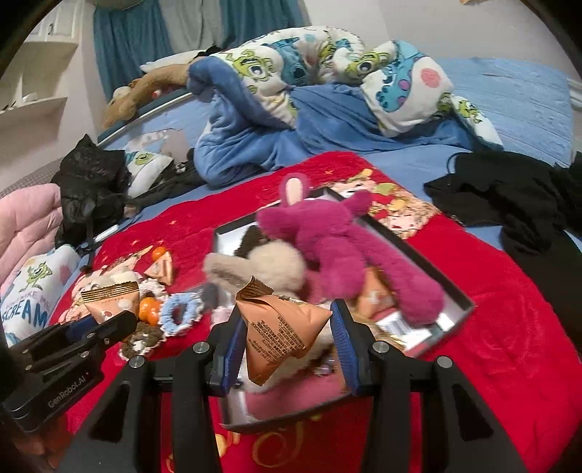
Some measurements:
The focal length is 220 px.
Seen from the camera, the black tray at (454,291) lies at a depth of 153 mm.
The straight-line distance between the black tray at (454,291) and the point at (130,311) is 273 mm.
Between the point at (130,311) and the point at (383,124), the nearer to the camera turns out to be the point at (130,311).
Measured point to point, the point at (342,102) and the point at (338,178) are 420 mm apart.
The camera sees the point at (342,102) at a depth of 688 mm.
